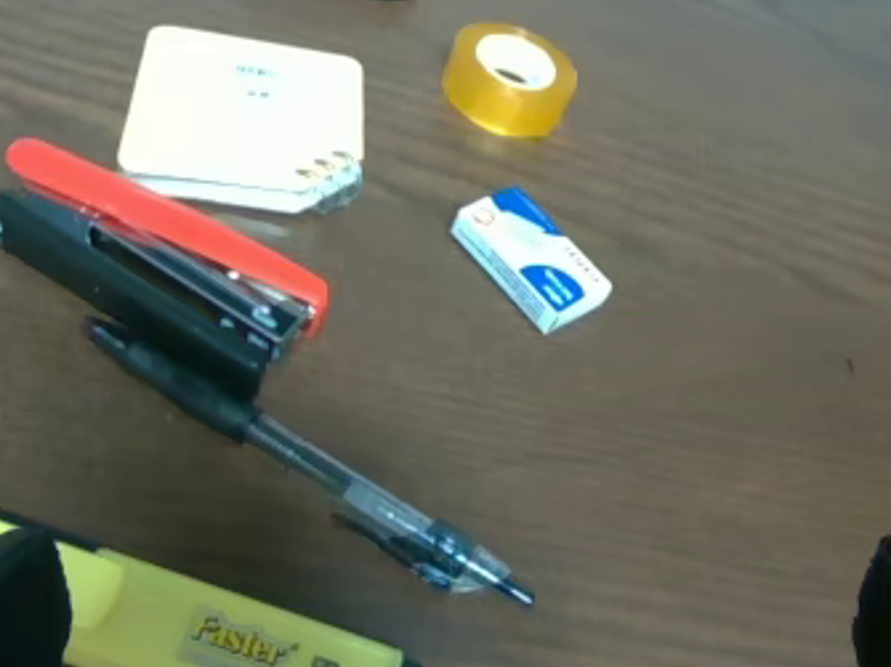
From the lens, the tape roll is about 36 cm away.
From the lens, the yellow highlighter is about 19 cm away.
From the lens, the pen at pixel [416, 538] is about 23 cm away.
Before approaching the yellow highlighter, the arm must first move 5 cm left and 9 cm down.
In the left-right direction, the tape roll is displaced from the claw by 2 cm right.
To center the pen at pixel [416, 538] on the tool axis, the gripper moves 1 cm left and 9 cm down.
